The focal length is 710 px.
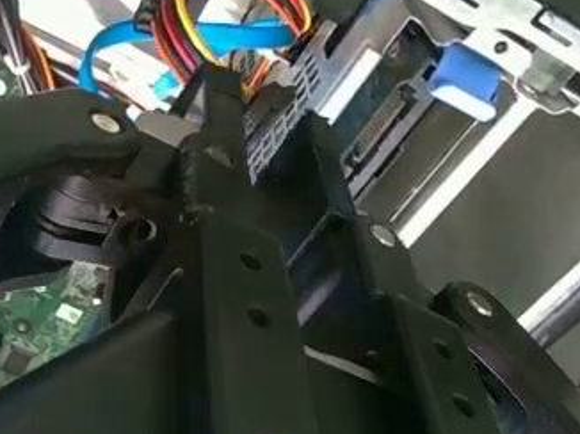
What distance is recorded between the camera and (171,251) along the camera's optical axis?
9.7cm

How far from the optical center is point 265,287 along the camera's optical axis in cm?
8.8

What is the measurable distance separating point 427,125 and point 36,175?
0.12 meters

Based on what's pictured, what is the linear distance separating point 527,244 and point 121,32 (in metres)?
0.15

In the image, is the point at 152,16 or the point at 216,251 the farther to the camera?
the point at 152,16

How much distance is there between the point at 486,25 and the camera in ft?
0.51

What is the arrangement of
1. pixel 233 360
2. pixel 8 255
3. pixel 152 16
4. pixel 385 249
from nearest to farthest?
pixel 233 360
pixel 8 255
pixel 385 249
pixel 152 16

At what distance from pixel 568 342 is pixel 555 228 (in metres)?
0.04

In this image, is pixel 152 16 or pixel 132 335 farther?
pixel 152 16

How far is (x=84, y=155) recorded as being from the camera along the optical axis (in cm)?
9.9

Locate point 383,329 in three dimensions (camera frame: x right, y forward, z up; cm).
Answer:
(1.3, 10.1, -1.6)

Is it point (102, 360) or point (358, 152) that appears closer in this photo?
point (102, 360)

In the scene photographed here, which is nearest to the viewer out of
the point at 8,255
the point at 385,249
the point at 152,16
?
the point at 8,255

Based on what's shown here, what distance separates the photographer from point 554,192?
24.6 cm

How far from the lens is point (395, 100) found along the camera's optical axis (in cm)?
18.6

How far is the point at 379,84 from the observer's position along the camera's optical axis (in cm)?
18.8

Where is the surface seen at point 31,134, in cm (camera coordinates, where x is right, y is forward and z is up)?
(-3.6, 9.4, 1.1)

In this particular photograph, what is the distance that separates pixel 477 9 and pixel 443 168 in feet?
0.17

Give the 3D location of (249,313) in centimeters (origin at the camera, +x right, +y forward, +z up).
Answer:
(-0.5, 8.3, -1.1)

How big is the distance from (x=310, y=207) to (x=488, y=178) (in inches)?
6.95

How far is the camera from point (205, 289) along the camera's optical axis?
0.08 m

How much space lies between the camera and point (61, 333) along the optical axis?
1.342 ft

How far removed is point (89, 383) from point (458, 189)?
14.5 centimetres
